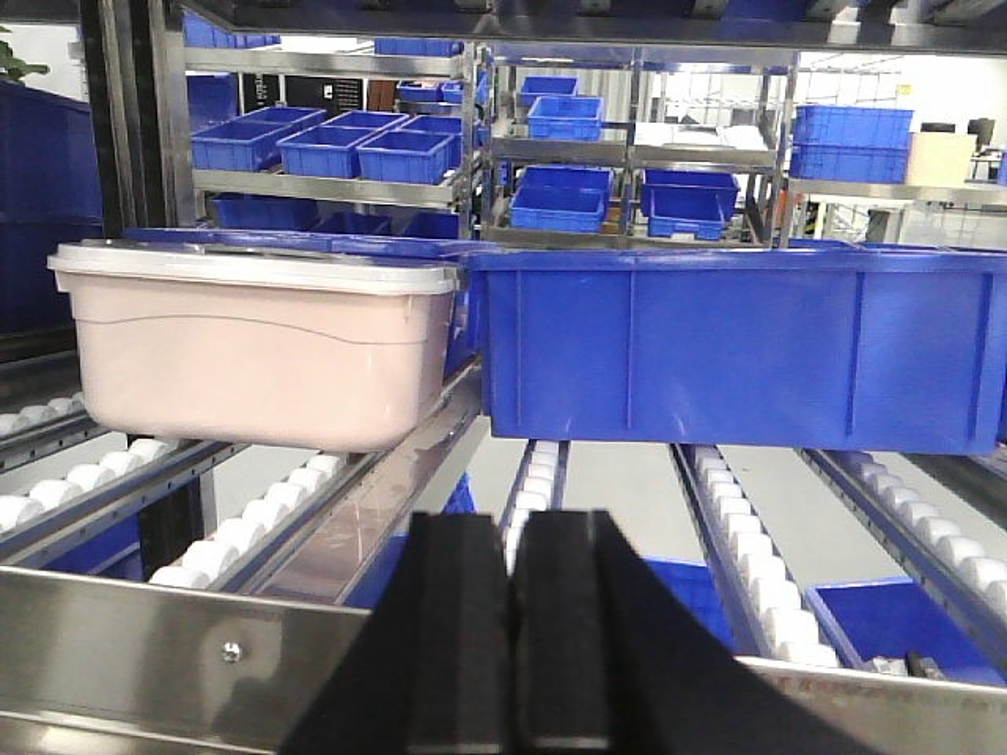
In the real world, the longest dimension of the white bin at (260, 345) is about 290 millimeters.
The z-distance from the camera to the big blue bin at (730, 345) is 671 millimeters.
